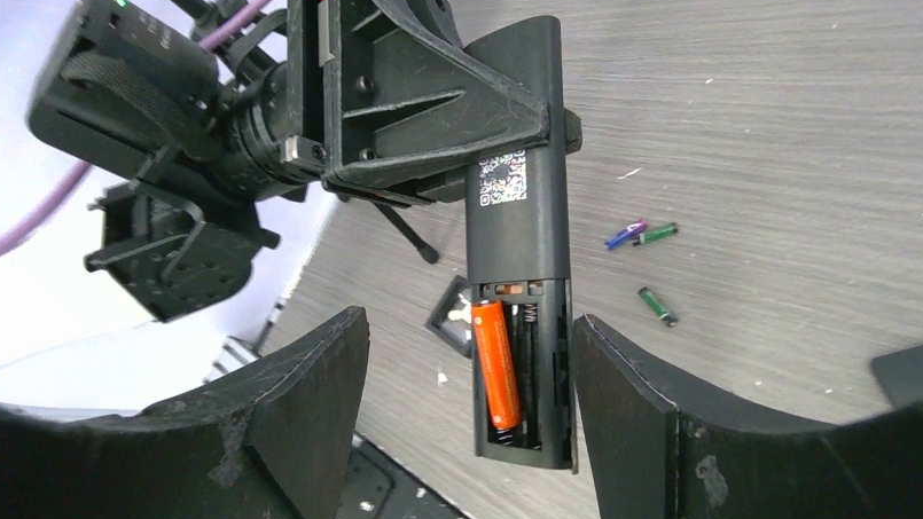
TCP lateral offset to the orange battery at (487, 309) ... 0.006m to the right
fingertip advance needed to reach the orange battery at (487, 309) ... 0.012m
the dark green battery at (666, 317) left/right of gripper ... Right
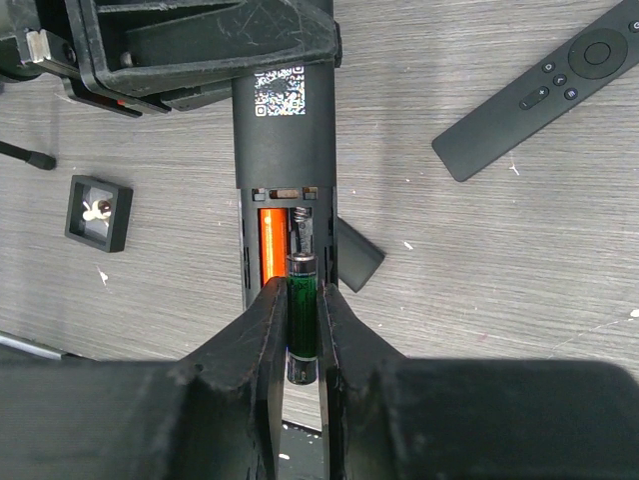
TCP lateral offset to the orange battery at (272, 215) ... 0.012m to the left
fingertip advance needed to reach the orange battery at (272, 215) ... 0.032m
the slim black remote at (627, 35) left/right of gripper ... Right
